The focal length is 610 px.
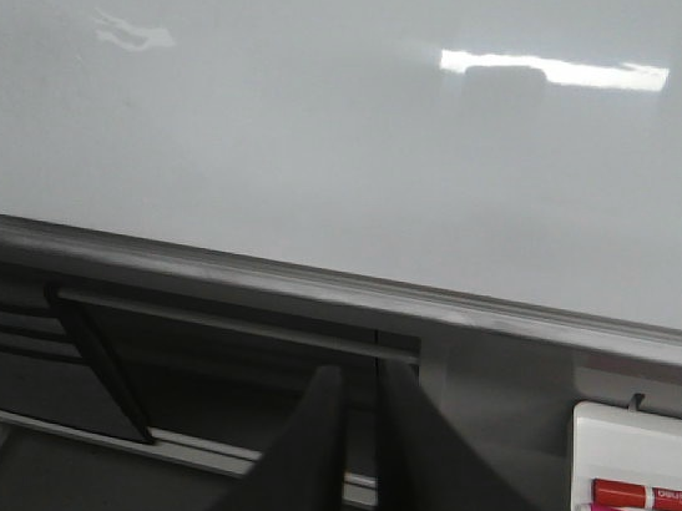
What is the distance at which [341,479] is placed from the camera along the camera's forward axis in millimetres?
101

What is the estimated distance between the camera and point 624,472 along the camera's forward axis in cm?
40.9

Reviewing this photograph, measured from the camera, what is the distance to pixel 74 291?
1.627 feet

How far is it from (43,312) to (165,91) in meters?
0.272

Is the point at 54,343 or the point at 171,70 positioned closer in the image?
the point at 171,70

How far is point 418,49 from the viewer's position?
11.52 inches

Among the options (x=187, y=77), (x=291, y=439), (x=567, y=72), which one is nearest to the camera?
(x=291, y=439)

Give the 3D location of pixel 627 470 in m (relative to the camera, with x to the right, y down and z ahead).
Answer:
(0.193, 0.144, 0.409)

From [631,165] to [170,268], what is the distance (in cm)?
25.4

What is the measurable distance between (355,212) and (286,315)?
0.461 feet

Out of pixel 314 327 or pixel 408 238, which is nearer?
pixel 408 238

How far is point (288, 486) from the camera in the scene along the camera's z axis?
71 mm

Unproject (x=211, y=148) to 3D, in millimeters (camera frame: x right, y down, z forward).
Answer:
(-71, -59, 340)

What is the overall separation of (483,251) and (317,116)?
0.111 m

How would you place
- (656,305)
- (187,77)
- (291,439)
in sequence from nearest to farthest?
(291,439), (656,305), (187,77)

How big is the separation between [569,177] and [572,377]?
17.4 cm

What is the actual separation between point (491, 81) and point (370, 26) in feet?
0.212

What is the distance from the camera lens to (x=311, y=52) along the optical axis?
309mm

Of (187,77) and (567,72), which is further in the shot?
(187,77)

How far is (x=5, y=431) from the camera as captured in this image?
1.136m

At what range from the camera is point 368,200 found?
32.4 centimetres

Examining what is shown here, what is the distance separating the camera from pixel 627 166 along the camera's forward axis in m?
0.282

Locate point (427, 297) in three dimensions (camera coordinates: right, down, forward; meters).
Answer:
(0.047, 0.023, 0.332)
